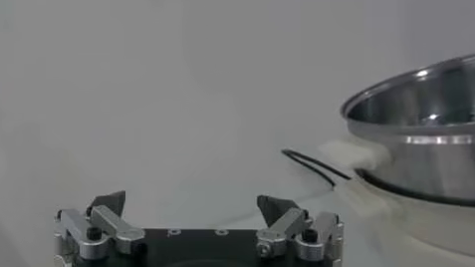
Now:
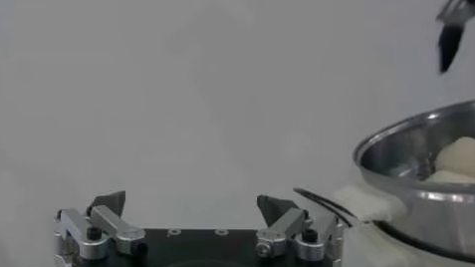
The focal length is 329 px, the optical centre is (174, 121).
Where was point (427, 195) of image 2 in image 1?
[412, 140]
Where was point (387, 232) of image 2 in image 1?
[371, 182]
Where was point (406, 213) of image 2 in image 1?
[390, 161]
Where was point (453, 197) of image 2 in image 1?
[438, 140]
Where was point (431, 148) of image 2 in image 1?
[420, 106]
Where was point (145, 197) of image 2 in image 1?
[133, 161]
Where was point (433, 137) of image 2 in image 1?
[423, 97]
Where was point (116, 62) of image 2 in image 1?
[102, 21]
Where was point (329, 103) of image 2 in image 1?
[319, 65]
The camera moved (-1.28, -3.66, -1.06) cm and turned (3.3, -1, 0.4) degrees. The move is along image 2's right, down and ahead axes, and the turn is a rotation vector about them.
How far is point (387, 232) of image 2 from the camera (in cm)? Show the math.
Match in image 1: (371, 182)
Lens distortion: small
Corrected for the turn = (371, 182) rotated by (-3.3, 1, -0.4) degrees = (382, 201)
Disparity in y = 201 - 232 = -31 px
Pixels from centre = 201 - 121 = 80 px
Depth = (focal length · move down - pixels from centre · move ahead) / disparity = (329 · (-3.66) - 80 · (-1.06)) / (-31) = (-1204.14 - (-84.8)) / (-31) = -1119.34 / (-31) = 36.1 cm
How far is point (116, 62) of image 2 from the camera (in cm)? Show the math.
Match in image 1: (102, 21)
Lens distortion: small
Corrected for the turn = (102, 21) rotated by (-3.3, 1, -0.4) degrees = (108, 42)
Disparity in y = 42 - 62 = -20 px
Pixels from centre = 42 - 121 = -79 px
Depth = (focal length · move down - pixels from centre · move ahead) / disparity = (329 · (-3.66) - (-79) · (-1.06)) / (-20) = (-1204.14 - 83.74) / (-20) = -1287.88 / (-20) = 64.4 cm
